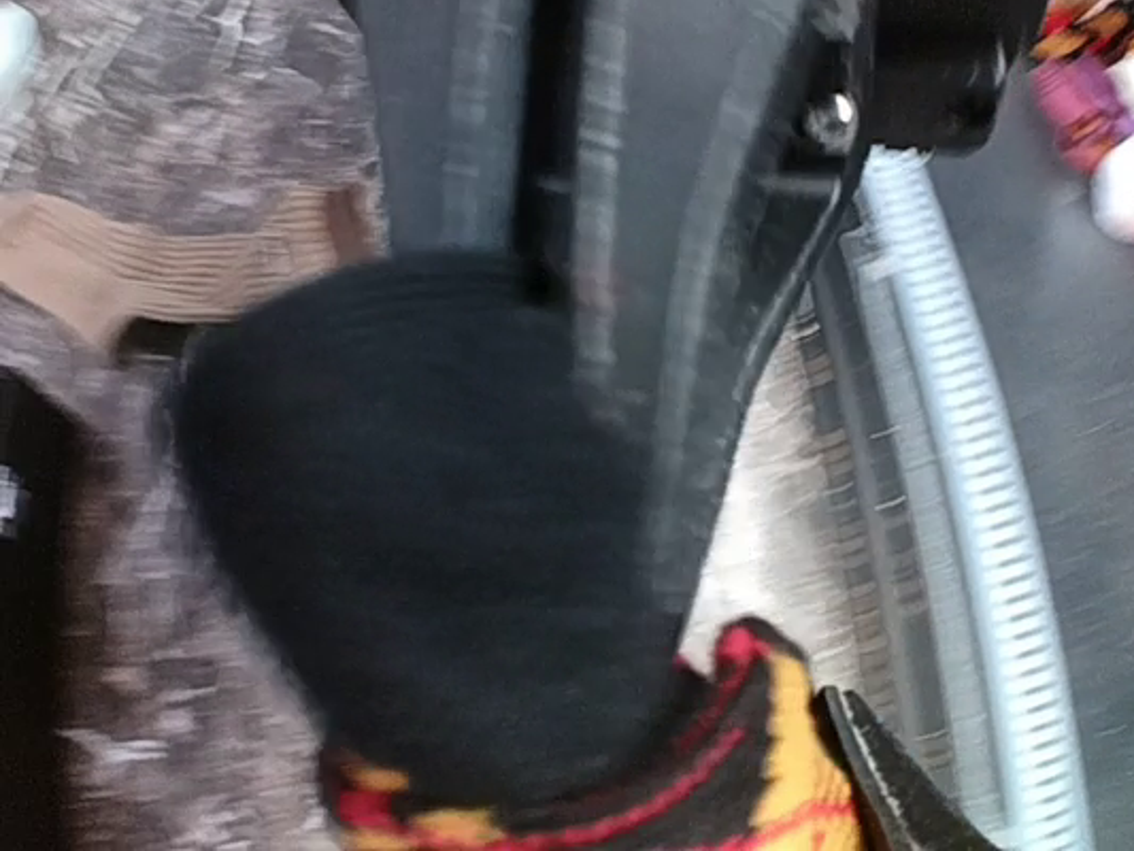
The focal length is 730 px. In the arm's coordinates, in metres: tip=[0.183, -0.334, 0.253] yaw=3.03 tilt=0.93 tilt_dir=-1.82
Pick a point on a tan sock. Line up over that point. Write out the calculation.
Tan sock: pixel (96, 271)
Spot straight below the gripper: (584, 715)
Offset right in the image ~ -0.308 m
Offset up in the image ~ 0.209 m
Image right, in the arm's axes = (cos(yaw), sin(yaw)) = (cos(3.03), sin(3.03)) = (-0.994, 0.111)
Image up, in the arm's axes = (-sin(yaw), cos(yaw)) = (-0.111, -0.994)
Move = offset right * image right + offset up * image up = -0.308 * (-0.994, 0.111) + 0.209 * (-0.111, -0.994) = (0.283, -0.242) m
New position = tip + move = (0.183, -0.334) + (0.283, -0.242) = (0.466, -0.576) m
Length of the move = sqrt(0.283**2 + (-0.242)**2) = 0.372 m
Lined up before the move (within 0.02 m)? 0.372 >= 0.02, so no
